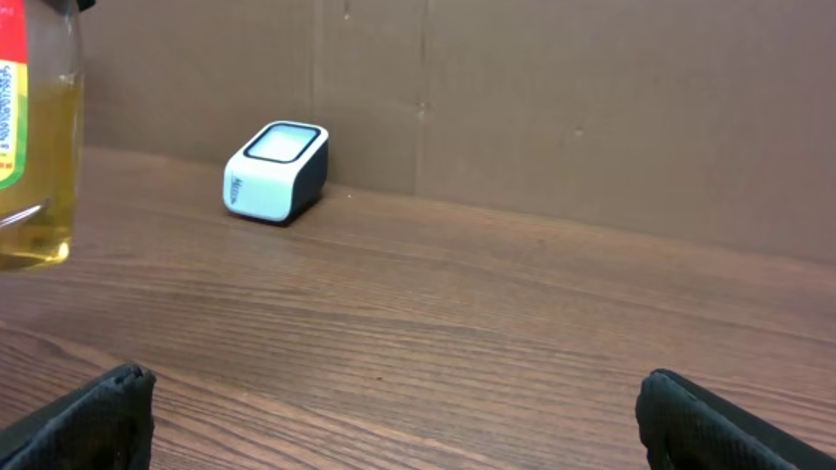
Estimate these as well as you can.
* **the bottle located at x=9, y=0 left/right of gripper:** left
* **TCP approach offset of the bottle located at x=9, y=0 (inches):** 5
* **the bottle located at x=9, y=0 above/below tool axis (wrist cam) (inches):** up: 3
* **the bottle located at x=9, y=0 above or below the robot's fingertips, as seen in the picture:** above
